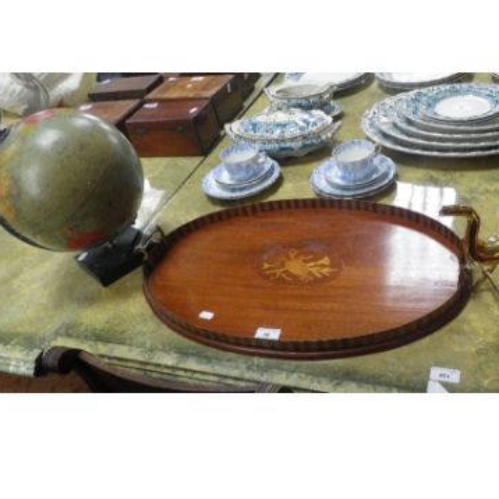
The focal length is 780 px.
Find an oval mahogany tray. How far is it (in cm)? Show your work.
Pixel: (308, 278)
Edges: (144, 280), (467, 275)
Size in pixels = √((467 − 144)² + (280 − 275)²) = 323 px
Real size ≈ 59.6 cm
Distance = focal length × real size / size in pixels = 780 × 59.6 / 323 = 143.9 cm
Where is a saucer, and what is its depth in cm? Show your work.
Pixel: (353, 190)
Edges: (311, 184), (395, 174)
Size in pixels = √((395 − 311)² + (184 − 174)²) = 85 px
Real size ≈ 17.7 cm
Distance = focal length × real size / size in pixels = 780 × 17.7 / 85 = 162.4 cm
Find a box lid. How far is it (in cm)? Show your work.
Pixel: (194, 88)
Edges: (147, 96), (234, 82)
Size in pixels = √((234 − 147)² + (96 − 82)²) = 88 px
Real size ≈ 23.0 cm
Distance = focal length × real size / size in pixels = 780 × 23.0 / 88 = 203.9 cm
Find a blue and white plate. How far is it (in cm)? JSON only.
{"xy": [421, 147], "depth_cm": 169.8}
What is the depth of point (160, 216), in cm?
168.8
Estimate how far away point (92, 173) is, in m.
1.407
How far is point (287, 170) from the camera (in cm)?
178.2
